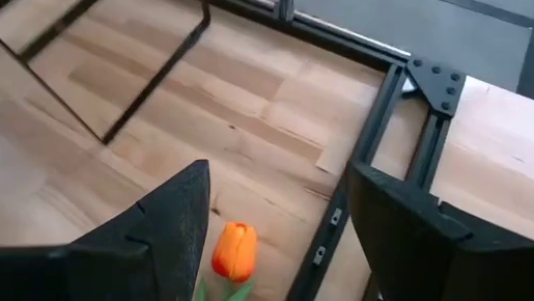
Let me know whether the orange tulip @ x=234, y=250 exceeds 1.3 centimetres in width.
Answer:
Yes.
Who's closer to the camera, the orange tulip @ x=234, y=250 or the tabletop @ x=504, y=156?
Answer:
orange tulip
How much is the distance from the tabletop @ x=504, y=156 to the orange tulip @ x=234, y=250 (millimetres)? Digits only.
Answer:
282
